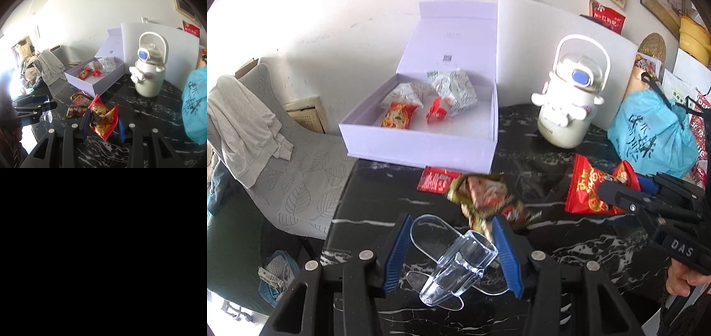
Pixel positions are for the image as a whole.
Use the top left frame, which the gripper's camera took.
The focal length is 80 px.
For this image, is the camera closer to the brown-green snack packet at pixel (77, 104) or not, when compared with the open lilac box at pixel (98, 83)? (Y/N) Answer: Y
Taking the white character bottle at pixel (148, 72) as the reference, how far behind it is the point at (74, 93) in depth? [m] Number only. Answer: 0.148
how far between the point at (74, 93) and the point at (50, 76)
[m] Number only. Answer: 0.641
How far off is the red snack packet at pixel (103, 119) from whoever took this picture? [m] Number only. Answer: 0.103
For this image, determine the depth of the point at (61, 62). [m] Number only. Answer: 0.879
